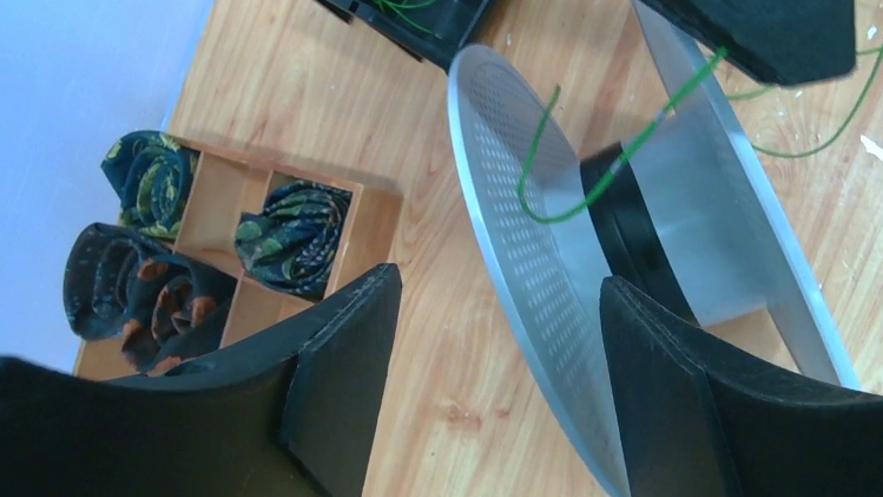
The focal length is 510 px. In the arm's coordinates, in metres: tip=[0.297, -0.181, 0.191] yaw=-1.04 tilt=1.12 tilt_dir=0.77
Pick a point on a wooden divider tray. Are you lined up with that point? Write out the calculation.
Wooden divider tray: pixel (237, 178)
Spot straight below the gripper: (634, 303)
Error right in the image ≈ -0.336 m
Error up in the image ≈ 0.105 m
Image right, in the arm's axes = (cos(yaw), sin(yaw)) = (cos(-1.04), sin(-1.04)) = (0.506, -0.862)
Image up, in the arm's axes = (-sin(yaw), cos(yaw)) = (0.862, 0.506)
Move = error right × image right + error up × image up = -0.336 × (0.506, -0.862) + 0.105 × (0.862, 0.506) = (-0.080, 0.343) m
Target = tip + move = (0.297, -0.181) + (-0.080, 0.343) = (0.217, 0.162) m
Distance to move = √((-0.080)² + 0.343²) = 0.352 m
Lined up (within 0.02 m)? 0.352 ≥ 0.02, so no
